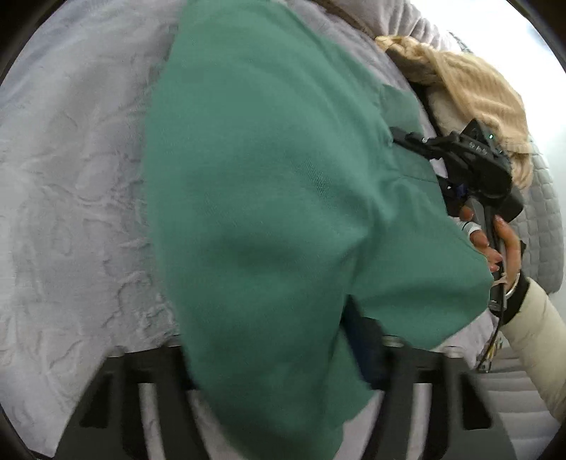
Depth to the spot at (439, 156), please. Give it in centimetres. 17.3 cm
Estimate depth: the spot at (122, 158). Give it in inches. 3.2 in
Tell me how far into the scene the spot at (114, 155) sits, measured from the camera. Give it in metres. 0.079 m
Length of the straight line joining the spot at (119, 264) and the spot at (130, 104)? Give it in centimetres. 8.8 cm
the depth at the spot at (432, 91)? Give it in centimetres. 34.1 cm
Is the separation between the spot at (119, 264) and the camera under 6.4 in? yep
